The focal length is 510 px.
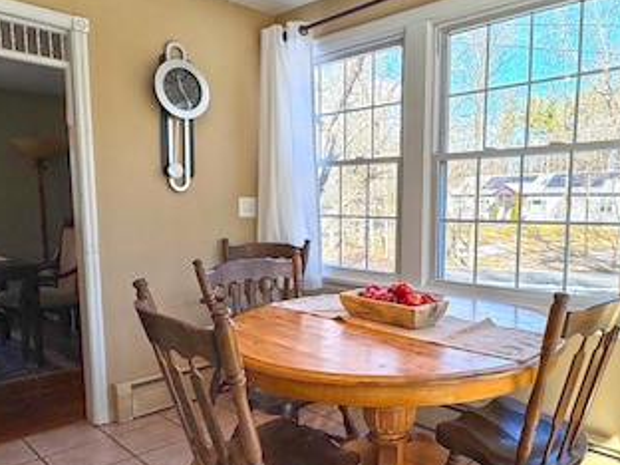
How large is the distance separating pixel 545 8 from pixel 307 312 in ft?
5.55

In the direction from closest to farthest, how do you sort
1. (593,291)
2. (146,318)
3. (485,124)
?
(146,318) < (593,291) < (485,124)

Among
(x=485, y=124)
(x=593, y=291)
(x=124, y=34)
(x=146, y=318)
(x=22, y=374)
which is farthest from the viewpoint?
(x=22, y=374)

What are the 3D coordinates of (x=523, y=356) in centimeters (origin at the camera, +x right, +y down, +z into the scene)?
(62, 36, 136)

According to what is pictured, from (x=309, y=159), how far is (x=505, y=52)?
1281mm

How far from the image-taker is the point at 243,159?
3403 millimetres

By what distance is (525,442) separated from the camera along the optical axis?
1.27 m

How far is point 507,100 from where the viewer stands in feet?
7.75

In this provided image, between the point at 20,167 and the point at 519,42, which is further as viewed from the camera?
the point at 20,167

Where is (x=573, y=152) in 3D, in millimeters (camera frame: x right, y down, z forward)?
(1163, -349, 2112)

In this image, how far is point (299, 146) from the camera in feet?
10.4

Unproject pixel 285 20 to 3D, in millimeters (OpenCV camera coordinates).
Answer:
(-111, -1329, 3440)

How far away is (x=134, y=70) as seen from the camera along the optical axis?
2.96m

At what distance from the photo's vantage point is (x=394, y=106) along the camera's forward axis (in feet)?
9.39

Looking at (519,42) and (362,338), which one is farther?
(519,42)

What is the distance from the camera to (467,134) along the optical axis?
99.1 inches

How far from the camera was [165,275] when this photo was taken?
122 inches

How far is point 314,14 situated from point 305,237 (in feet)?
4.44

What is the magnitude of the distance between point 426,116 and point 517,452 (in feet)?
5.89

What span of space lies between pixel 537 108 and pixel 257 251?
5.55 ft

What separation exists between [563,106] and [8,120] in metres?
5.60

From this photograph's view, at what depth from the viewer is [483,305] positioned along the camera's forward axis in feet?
7.09

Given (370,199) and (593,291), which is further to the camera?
(370,199)
